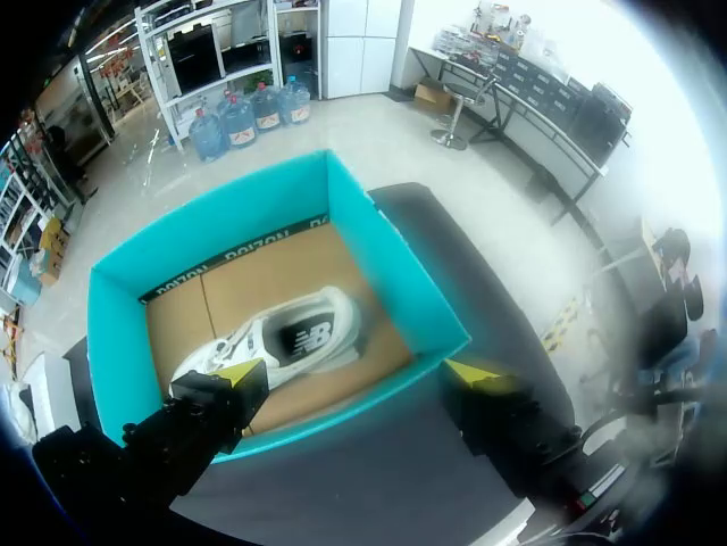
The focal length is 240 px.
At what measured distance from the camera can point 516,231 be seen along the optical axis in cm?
149.1

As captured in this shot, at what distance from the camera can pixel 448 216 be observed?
450mm

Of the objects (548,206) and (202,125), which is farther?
(548,206)

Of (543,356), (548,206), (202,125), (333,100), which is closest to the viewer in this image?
(543,356)

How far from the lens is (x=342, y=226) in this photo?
14.65 inches

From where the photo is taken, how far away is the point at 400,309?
0.299 metres

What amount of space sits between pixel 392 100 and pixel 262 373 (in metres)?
3.051

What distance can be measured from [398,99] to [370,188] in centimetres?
171.0

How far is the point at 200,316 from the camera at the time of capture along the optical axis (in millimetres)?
325

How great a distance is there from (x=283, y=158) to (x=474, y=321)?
5.919 ft

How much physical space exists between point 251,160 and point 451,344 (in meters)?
1.967

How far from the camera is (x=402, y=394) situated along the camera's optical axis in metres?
0.302

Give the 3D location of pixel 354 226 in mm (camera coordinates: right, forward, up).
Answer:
(-2, 324, 67)

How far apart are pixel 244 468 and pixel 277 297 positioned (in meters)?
0.274

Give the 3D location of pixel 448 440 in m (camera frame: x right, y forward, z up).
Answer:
(0.135, 0.272, -0.242)

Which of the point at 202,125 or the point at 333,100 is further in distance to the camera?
the point at 333,100

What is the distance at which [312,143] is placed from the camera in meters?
1.759

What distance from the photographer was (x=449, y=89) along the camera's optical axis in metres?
1.419

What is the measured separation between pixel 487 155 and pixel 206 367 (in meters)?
2.592

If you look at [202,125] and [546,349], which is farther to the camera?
[202,125]

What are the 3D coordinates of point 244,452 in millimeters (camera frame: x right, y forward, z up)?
(-87, 135, -137)

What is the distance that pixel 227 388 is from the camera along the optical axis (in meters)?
0.067

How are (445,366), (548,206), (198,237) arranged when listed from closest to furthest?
(445,366) → (198,237) → (548,206)
